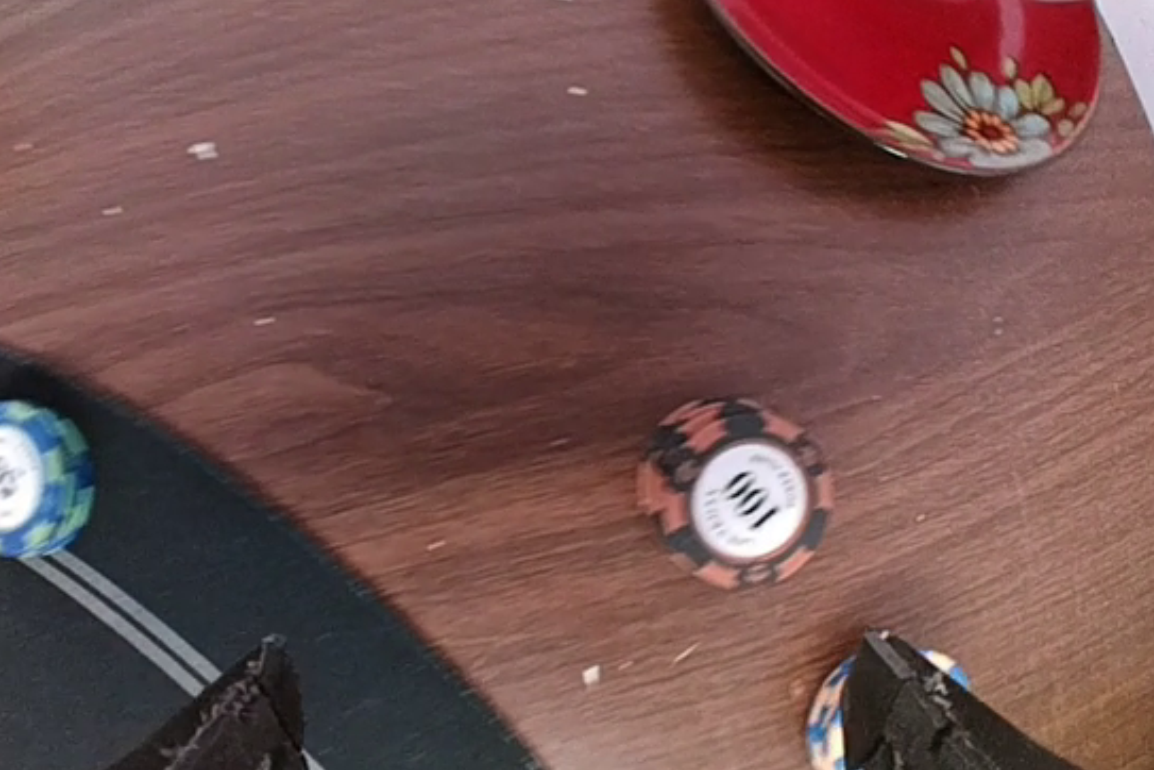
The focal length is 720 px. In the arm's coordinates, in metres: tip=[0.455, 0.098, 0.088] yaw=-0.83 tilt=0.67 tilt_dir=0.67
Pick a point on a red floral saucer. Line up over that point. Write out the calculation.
Red floral saucer: pixel (968, 81)
Spot straight below the gripper: (563, 612)
Offset right in the image ≈ 0.127 m
Offset up in the image ≈ 0.145 m
Image right, in the arm's axes = (cos(yaw), sin(yaw)) = (cos(-0.83), sin(-0.83)) = (0.675, -0.738)
Image up, in the arm's axes = (-sin(yaw), cos(yaw)) = (0.738, 0.675)
Move = offset right × image right + offset up × image up = 0.127 × (0.675, -0.738) + 0.145 × (0.738, 0.675) = (0.193, 0.004) m
Target = tip + move = (0.455, 0.098) + (0.193, 0.004) = (0.648, 0.102) m
Length of the move = √(0.193² + 0.004²) = 0.193 m
Already lined up (within 0.02 m)? 0.193 ≥ 0.02, so no
